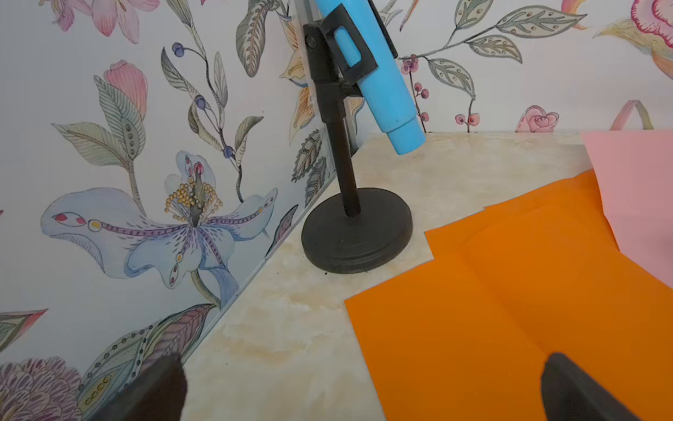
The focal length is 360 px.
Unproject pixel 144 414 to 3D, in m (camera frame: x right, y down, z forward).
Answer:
(-0.041, 0.040, 0.087)

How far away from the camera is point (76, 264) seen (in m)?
0.292

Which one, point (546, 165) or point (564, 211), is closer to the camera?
point (564, 211)

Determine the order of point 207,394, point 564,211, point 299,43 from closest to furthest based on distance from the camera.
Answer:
point 207,394 < point 564,211 < point 299,43

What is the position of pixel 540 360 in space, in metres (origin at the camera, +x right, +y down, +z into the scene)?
(0.125, 0.085, 0.223)

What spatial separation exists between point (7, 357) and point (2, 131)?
136 millimetres

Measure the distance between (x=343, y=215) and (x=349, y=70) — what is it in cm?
14.8

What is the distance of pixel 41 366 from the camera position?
0.921ft

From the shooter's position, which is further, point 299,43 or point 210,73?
point 299,43

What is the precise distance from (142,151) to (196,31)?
4.82 inches

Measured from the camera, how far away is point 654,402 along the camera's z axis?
0.619 feet

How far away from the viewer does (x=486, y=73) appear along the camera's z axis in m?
0.439

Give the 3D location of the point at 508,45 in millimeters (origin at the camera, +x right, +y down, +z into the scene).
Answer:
(209, -188, 410)

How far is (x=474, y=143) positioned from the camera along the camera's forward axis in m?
0.463

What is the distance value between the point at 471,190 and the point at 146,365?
33.9 centimetres

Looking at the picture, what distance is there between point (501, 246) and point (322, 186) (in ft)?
1.046

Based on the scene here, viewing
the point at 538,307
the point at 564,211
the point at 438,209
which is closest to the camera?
the point at 538,307

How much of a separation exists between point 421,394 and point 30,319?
0.859 ft

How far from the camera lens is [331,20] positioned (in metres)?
0.241

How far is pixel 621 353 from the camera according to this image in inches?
8.30

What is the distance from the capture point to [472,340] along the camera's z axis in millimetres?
246

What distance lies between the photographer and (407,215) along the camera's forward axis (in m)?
0.351

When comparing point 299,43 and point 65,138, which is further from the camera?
point 299,43
